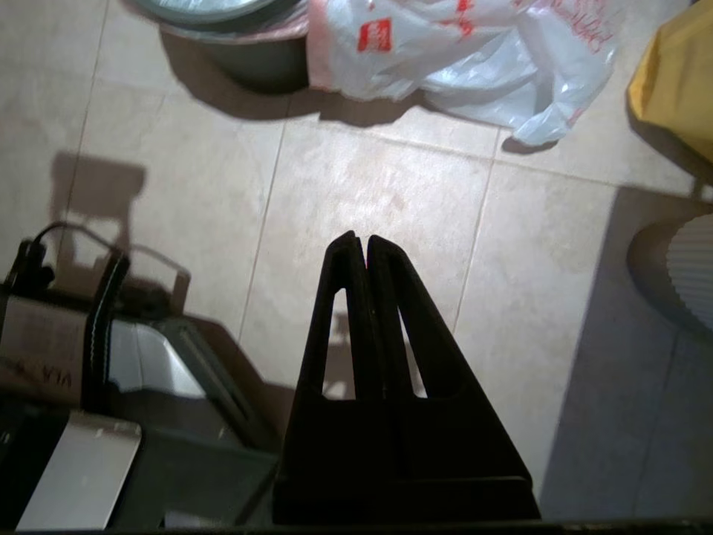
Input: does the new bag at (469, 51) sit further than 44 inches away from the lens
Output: No
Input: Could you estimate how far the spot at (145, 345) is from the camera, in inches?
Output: 18
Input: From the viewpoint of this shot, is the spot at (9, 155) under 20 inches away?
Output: No
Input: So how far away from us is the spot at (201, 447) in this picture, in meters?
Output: 0.31
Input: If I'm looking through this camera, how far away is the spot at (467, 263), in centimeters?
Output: 70
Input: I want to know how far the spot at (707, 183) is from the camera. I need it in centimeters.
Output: 69
